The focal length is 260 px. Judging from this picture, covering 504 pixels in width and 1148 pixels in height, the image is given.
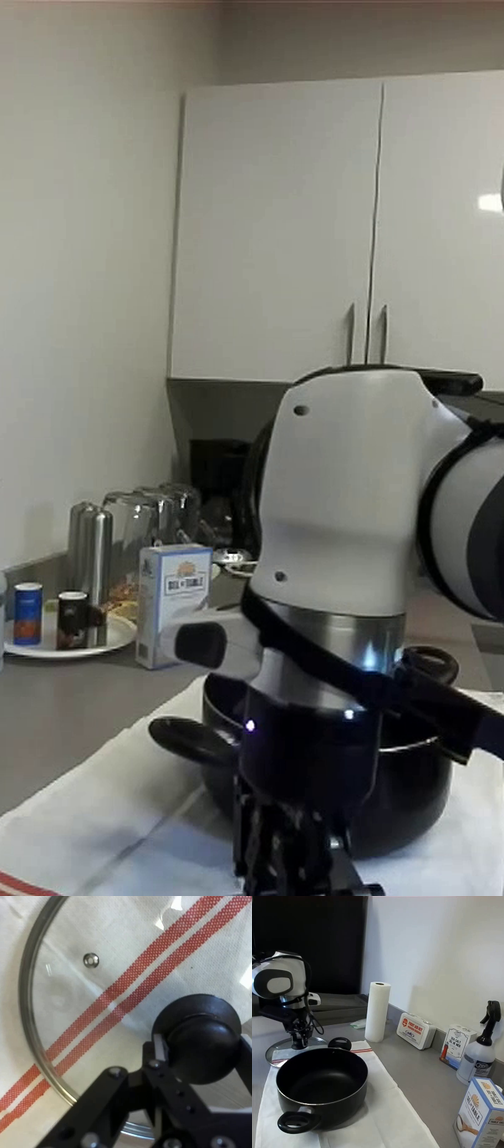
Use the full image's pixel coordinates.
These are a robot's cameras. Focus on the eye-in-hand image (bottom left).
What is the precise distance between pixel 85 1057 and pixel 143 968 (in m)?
0.088

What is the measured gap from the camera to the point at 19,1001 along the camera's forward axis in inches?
7.64

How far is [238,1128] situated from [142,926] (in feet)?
0.426

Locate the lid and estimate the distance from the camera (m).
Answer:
(188, 974), 0.176 m

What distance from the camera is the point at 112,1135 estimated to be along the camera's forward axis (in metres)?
0.111

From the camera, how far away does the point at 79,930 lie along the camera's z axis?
0.170 m

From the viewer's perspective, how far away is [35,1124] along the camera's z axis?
0.246 meters

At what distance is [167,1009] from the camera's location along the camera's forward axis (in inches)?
6.37

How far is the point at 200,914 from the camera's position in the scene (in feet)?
0.520

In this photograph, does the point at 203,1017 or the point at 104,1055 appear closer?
the point at 203,1017

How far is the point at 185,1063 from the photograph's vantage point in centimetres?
15.0

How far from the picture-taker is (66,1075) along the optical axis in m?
0.221

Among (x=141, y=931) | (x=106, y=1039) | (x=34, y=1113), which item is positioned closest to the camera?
(x=141, y=931)

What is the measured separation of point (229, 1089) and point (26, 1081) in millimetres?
174

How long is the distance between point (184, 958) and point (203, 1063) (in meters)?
0.072

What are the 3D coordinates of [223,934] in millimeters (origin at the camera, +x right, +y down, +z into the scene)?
(63, -57, 162)

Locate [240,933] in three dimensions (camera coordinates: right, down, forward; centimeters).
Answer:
(7.5, -5.8, 16.1)

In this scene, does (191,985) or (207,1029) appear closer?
(207,1029)
